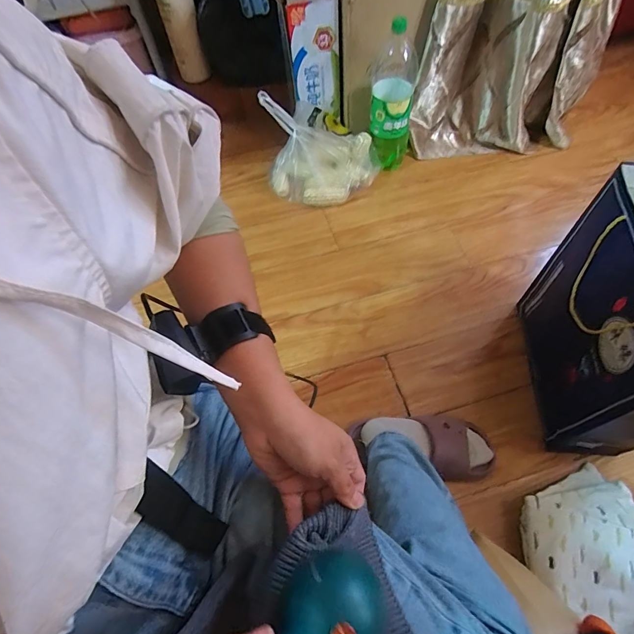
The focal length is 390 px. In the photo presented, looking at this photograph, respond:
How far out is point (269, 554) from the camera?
0.332 m

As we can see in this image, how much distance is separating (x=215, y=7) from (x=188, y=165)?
109.5 centimetres

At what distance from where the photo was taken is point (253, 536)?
13.38 inches

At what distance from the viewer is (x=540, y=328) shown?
2.522 ft

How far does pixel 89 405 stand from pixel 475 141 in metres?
1.216

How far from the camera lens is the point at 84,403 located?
0.605 feet

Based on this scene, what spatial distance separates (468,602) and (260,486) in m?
0.221

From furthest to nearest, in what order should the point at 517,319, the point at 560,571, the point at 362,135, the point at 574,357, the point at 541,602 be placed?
the point at 362,135
the point at 517,319
the point at 574,357
the point at 560,571
the point at 541,602

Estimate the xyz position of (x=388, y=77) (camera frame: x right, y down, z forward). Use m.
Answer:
(0.169, -0.558, 0.959)

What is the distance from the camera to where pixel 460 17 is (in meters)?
0.901

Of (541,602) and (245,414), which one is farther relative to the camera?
(541,602)

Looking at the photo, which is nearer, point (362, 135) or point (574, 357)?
point (574, 357)

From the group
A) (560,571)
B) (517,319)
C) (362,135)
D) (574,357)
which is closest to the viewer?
(560,571)

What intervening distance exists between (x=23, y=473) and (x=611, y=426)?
0.689 meters

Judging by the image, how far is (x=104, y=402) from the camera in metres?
0.199

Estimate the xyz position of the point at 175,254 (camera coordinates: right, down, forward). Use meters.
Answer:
(-0.095, -0.041, 0.269)

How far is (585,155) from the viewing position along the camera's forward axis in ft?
3.716

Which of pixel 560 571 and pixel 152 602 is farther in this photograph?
pixel 560 571

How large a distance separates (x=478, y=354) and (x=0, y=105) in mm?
809

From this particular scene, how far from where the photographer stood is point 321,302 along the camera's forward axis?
0.897 m

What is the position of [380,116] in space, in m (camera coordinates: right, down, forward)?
(0.153, -0.478, 0.971)

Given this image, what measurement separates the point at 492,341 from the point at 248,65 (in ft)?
3.186

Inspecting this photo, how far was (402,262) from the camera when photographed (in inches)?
36.88
